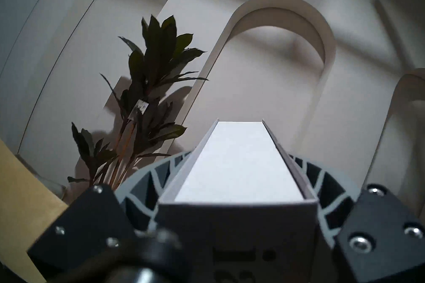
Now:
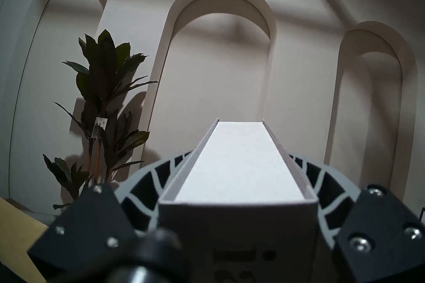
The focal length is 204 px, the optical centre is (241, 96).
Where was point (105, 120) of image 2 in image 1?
[146, 105]
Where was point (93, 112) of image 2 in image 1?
[138, 93]
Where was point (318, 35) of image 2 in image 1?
[376, 70]
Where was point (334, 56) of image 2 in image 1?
[388, 96]
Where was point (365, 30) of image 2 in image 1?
[419, 77]
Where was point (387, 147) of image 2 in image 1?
[416, 202]
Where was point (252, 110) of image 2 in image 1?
[290, 131]
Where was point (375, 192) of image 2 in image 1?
on the gripper
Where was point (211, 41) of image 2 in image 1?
[264, 53]
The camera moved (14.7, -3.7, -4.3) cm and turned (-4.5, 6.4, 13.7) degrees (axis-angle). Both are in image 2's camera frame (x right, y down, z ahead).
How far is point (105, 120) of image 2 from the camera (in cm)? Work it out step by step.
In image 1: (146, 105)
Lens distortion: too large to triangulate
Depth ≈ 115.9 cm
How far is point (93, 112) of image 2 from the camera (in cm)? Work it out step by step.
In image 1: (138, 93)
Lens distortion: too large to triangulate
Depth ≈ 107.0 cm
